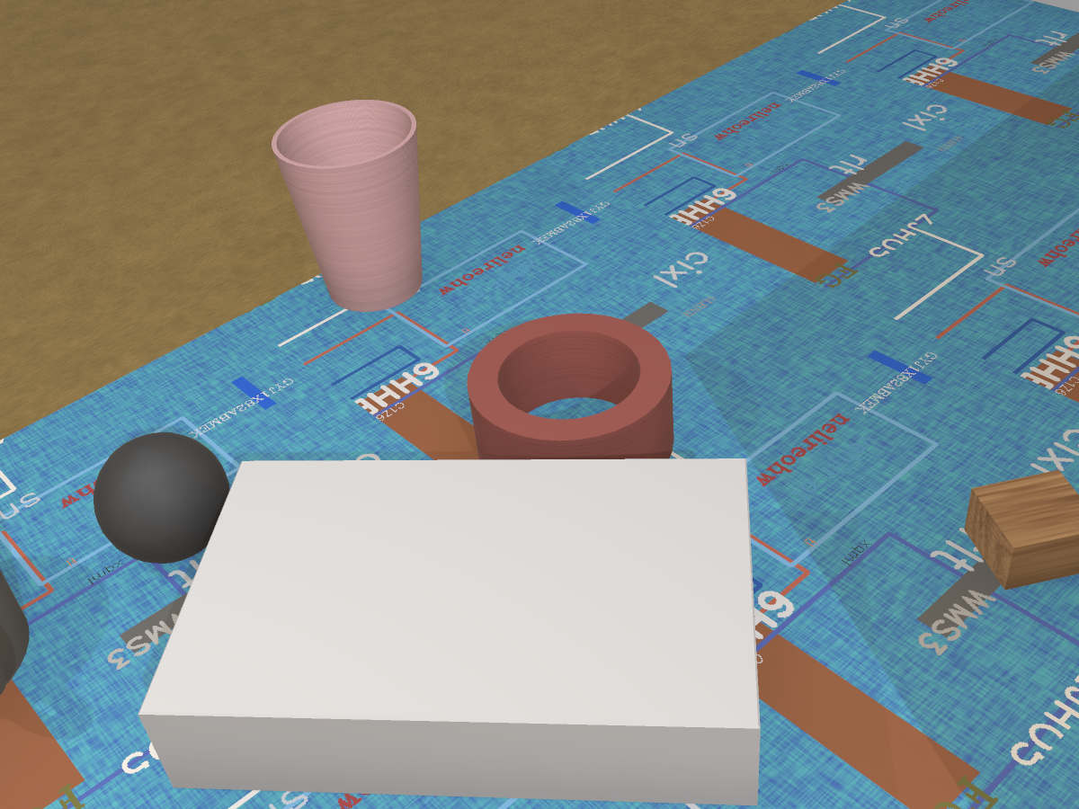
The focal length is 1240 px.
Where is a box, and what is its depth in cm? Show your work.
Pixel: (470, 633)
Edges: (172, 631), (754, 631)
Size in pixels = 754 - 172 = 582 px
True size: about 24.8 cm
Distance = focal length * true size / size in pixels = 1240 * 24.8 / 582 = 52.8 cm
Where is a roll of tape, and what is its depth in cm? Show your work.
Pixel: (573, 371)
Edges: (468, 387), (672, 386)
Size in pixels = sqrt((672 - 468)^2 + (387 - 386)^2) = 204 px
True size: about 10.7 cm
Distance = focal length * true size / size in pixels = 1240 * 10.7 / 204 = 65.0 cm
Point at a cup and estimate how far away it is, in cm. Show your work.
Pixel: (357, 199)
Edges: (343, 102), (350, 309)
Size in pixels = sqrt((350 - 343)^2 + (309 - 102)^2) = 207 px
True size: about 13.2 cm
Distance = focal length * true size / size in pixels = 1240 * 13.2 / 207 = 79.1 cm
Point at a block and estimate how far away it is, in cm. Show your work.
Pixel: (1026, 528)
Edges: (1014, 479), (1036, 582)
Size in pixels = sqrt((1036 - 1014)^2 + (582 - 479)^2) = 105 px
True size: about 4.9 cm
Distance = focal length * true size / size in pixels = 1240 * 4.9 / 105 = 57.9 cm
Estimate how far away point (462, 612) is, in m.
0.529
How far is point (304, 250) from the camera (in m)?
2.622
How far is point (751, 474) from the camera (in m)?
0.656
